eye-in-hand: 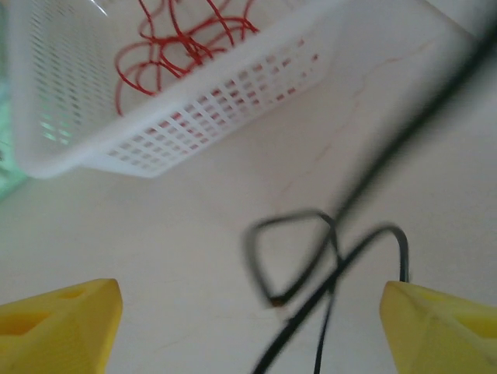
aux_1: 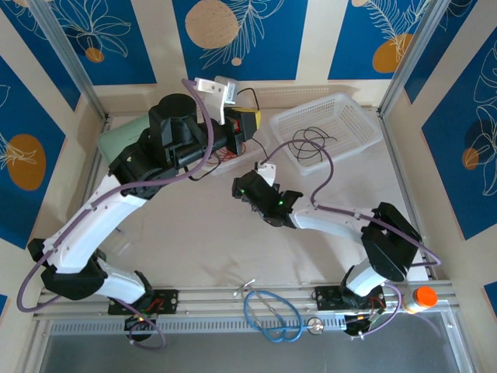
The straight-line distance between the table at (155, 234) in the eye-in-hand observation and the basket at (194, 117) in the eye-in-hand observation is 11 cm.
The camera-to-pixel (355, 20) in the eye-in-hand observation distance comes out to 28 cm.
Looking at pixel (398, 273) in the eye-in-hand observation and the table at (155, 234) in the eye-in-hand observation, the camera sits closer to pixel (398, 273) in the eye-in-hand observation.
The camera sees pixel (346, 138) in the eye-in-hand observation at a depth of 24 cm.
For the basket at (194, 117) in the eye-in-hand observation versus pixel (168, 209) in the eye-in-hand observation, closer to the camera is the basket at (194, 117) in the eye-in-hand observation.
